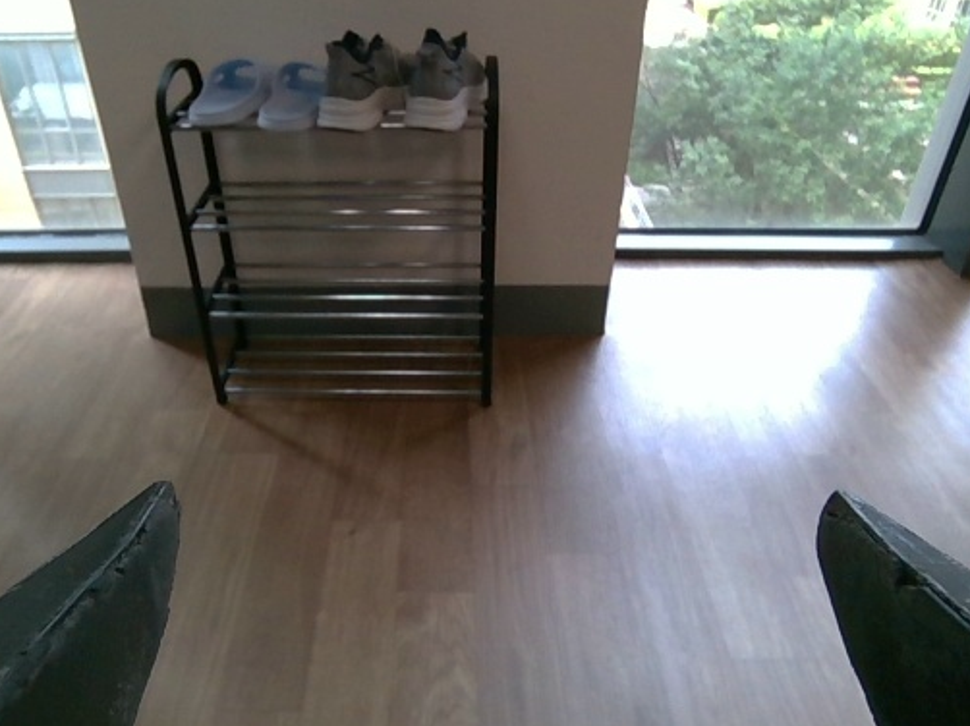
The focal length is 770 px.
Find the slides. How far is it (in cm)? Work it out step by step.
Position in the image: (223, 95)
Opposite edges: (201, 94), (269, 94)
Apparent size = 269 - 201 = 68 px
True size ≈ 10.1 cm
Distance from the camera = focal length * true size / apparent size = 770 * 10.1 / 68 = 114.4 cm
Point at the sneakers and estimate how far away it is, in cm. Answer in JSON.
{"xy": [395, 83], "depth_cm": 116.5}
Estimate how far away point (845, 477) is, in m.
1.189
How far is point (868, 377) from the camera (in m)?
1.417
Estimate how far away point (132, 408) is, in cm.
133.9
